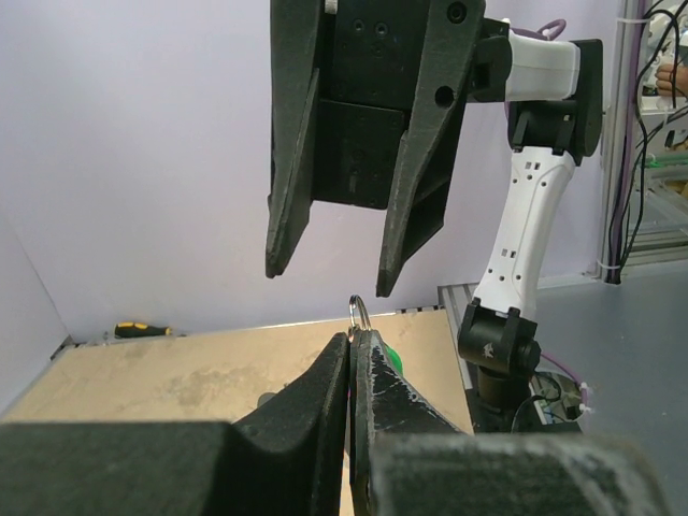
Q: point 37,360 or point 99,88 nearer to camera
Return JSON.
A: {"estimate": "point 99,88"}
Q: Does the gap between the lens and point 520,418 exceed 26cm? Return JSON.
A: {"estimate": true}
Q: Check whether the distance from the camera to point 234,205 is below 200cm. Return JSON.
A: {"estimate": true}
Q: Compute the norm of the vector from point 73,243 to point 49,374. Report lengths in centimeters. Return JSON.
A: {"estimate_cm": 23.1}
Q: Between point 37,360 and point 296,213, how far is it in centimeters? Return JSON.
A: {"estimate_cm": 90.3}
Q: How far is point 296,213 from me, looking through this camera in centimeters? Return JSON.
A: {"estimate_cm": 17.2}
Q: What's the z-distance of point 49,374 from the camera in centimeters? Return JSON.
A: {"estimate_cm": 83.4}
Q: Point 73,243 — depth in centimeters? Return JSON.
A: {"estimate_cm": 86.7}
